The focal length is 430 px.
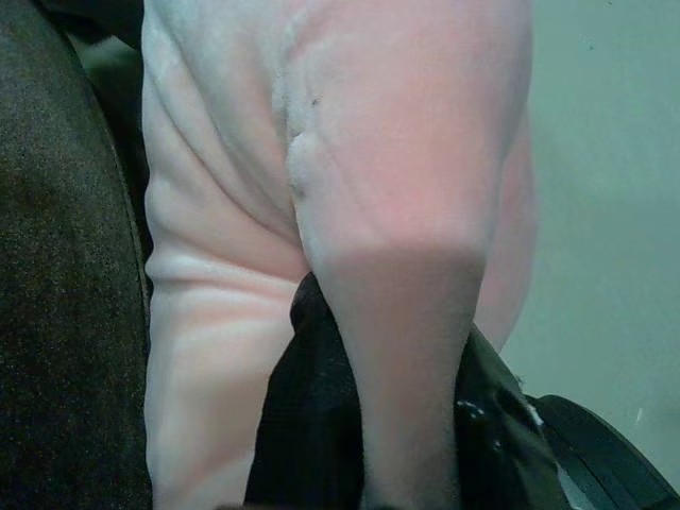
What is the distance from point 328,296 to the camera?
6.4 cm

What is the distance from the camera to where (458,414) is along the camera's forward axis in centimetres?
5.8

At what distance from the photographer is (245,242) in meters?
0.11

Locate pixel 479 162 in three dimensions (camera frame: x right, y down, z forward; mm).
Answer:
(20, -14, 64)

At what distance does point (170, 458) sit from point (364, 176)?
3.60 inches

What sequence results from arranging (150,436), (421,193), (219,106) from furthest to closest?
(150,436), (219,106), (421,193)

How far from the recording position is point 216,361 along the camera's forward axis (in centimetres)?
11.0

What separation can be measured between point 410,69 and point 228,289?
0.08 metres

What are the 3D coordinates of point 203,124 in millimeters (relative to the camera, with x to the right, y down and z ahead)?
(-34, -33, 109)

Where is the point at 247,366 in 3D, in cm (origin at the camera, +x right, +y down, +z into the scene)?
(-2.3, 2.7, 10.8)

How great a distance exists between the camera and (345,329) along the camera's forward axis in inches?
2.45

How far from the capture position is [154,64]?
4.62 inches

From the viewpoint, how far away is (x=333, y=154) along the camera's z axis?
0.06 m

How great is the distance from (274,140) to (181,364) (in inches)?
2.62

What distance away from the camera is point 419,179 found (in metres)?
0.06

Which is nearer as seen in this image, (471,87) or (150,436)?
(471,87)

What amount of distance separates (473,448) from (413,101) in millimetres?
48

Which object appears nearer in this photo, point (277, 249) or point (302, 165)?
point (302, 165)

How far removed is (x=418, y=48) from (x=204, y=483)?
101 mm

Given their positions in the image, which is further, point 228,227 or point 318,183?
point 228,227

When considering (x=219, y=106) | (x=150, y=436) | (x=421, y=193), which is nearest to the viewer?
(x=421, y=193)

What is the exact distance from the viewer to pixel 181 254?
124 mm
